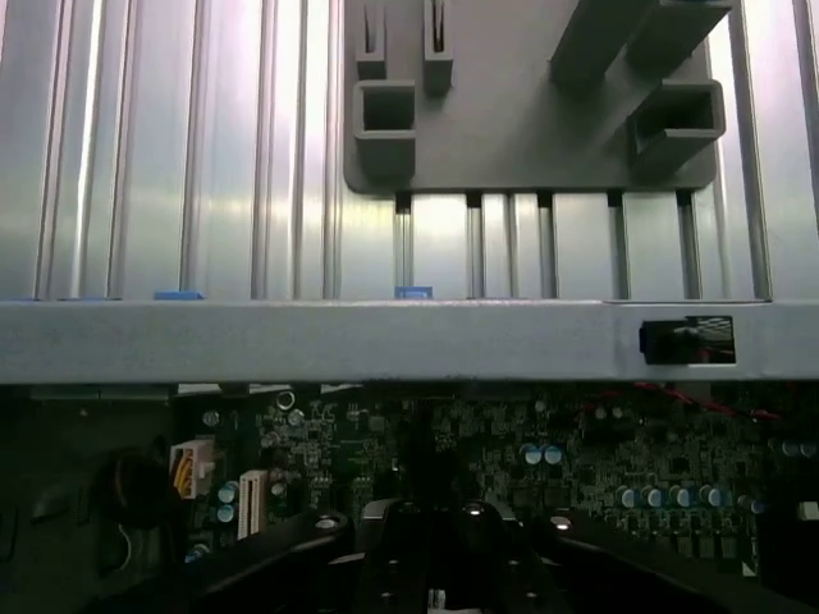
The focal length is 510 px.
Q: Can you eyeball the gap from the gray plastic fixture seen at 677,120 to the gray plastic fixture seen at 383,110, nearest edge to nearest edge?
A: 11.8 cm
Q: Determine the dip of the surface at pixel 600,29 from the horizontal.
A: 87°
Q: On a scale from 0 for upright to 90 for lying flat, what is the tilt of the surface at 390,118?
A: 19°
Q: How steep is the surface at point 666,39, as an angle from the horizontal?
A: 85°
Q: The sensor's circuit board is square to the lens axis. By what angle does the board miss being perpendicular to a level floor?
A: 82°
